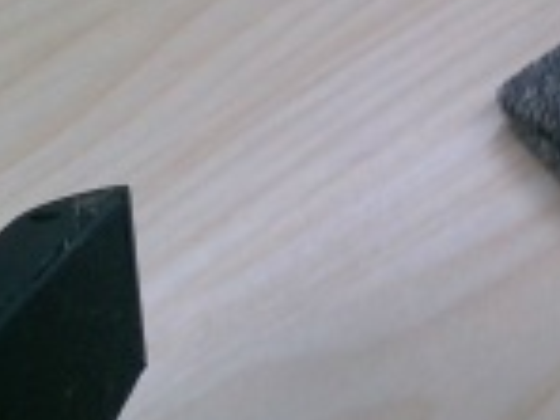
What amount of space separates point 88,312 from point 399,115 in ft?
0.42

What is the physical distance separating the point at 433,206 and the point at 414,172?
10mm

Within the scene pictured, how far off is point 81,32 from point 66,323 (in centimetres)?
16.1

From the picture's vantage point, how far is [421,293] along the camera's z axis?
0.18 meters

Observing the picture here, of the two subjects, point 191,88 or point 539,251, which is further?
point 191,88

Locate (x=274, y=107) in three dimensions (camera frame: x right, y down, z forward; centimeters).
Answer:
(-0.1, -2.6, 20.9)

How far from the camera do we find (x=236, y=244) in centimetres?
19.2

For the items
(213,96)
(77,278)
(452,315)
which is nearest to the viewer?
(77,278)

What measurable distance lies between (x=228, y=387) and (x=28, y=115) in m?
0.09

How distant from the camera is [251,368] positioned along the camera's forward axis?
17.6 cm

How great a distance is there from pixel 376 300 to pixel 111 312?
9.4 centimetres

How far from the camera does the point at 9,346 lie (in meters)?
0.07

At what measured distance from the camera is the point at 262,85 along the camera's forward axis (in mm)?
214

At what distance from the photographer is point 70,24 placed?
0.23 m

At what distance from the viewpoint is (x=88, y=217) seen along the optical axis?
0.09 meters

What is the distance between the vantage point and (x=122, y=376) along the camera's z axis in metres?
0.10

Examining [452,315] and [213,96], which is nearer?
[452,315]

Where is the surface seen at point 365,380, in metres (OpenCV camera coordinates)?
(0.018, 0.035, 0.170)

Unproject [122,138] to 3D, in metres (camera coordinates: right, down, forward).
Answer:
(-0.038, -0.018, 0.211)

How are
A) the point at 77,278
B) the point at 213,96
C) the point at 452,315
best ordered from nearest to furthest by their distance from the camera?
the point at 77,278, the point at 452,315, the point at 213,96

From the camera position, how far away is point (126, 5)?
234mm

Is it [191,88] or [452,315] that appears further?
[191,88]
